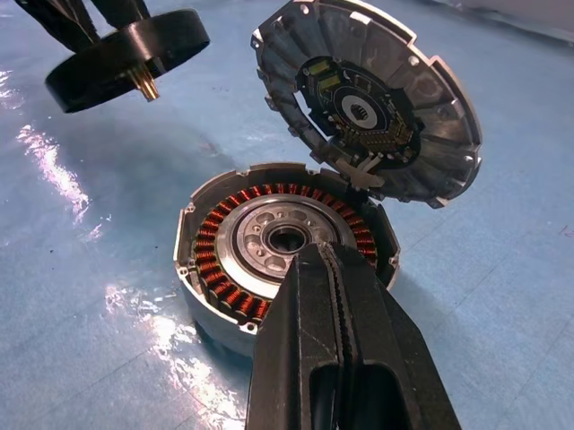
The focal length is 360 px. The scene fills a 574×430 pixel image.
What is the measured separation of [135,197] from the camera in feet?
0.682

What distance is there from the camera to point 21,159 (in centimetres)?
22.6

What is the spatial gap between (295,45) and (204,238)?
0.284 ft

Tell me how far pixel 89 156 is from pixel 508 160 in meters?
0.295

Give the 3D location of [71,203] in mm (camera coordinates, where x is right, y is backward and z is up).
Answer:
(-122, -202, 6)

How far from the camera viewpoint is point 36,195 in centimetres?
20.5

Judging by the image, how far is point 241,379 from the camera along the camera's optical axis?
0.141m

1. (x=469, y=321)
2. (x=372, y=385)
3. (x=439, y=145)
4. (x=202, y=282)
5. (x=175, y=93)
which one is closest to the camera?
(x=372, y=385)

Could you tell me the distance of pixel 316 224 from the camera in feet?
0.531

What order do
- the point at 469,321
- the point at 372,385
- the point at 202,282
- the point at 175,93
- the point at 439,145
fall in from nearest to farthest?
the point at 372,385, the point at 439,145, the point at 202,282, the point at 469,321, the point at 175,93

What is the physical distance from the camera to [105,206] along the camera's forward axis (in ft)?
0.663

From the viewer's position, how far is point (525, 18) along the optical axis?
475 millimetres

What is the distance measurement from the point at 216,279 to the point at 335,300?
7.8 cm

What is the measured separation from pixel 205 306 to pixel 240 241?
1.41 inches

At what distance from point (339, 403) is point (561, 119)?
356 mm

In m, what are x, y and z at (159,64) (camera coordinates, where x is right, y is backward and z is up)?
(-0.061, -0.172, 0.074)

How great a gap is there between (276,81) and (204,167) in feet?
0.323

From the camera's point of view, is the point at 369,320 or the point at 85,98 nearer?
the point at 369,320

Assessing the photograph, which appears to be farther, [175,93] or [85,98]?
[175,93]

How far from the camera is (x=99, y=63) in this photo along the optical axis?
0.154 metres

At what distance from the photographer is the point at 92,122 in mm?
260

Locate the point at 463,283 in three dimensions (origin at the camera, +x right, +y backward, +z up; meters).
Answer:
(0.091, -0.178, -0.035)
